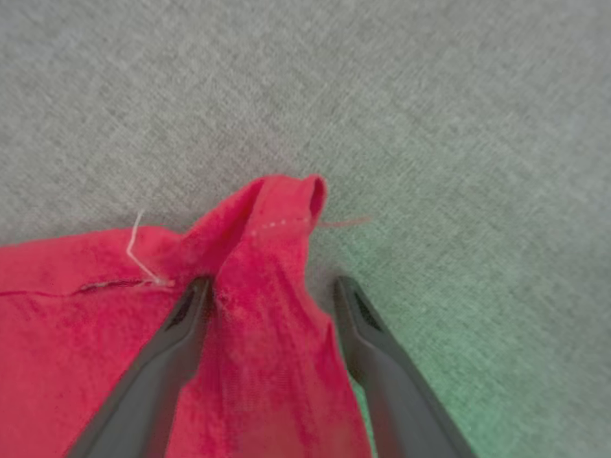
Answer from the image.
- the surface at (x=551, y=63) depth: 9 cm
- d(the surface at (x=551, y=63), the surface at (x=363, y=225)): 7 cm
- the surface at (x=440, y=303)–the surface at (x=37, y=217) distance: 12 cm
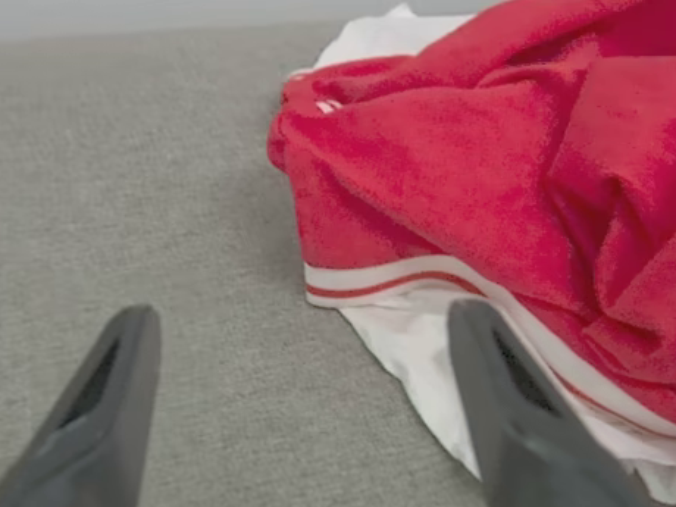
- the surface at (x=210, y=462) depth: 20 cm
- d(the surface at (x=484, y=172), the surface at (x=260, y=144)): 12 cm
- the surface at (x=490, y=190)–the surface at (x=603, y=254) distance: 4 cm
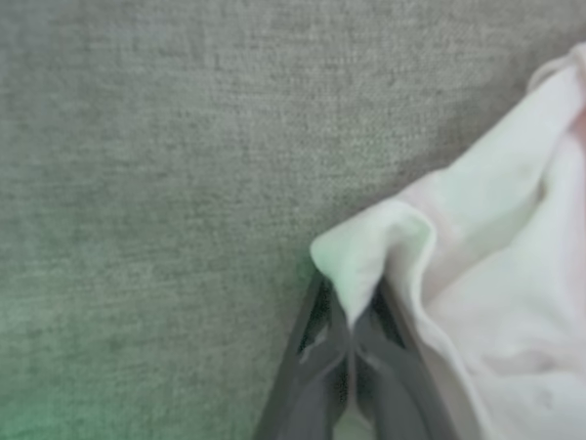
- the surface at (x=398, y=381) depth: 7 cm
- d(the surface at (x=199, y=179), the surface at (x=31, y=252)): 3 cm
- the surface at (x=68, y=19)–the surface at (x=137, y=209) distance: 4 cm
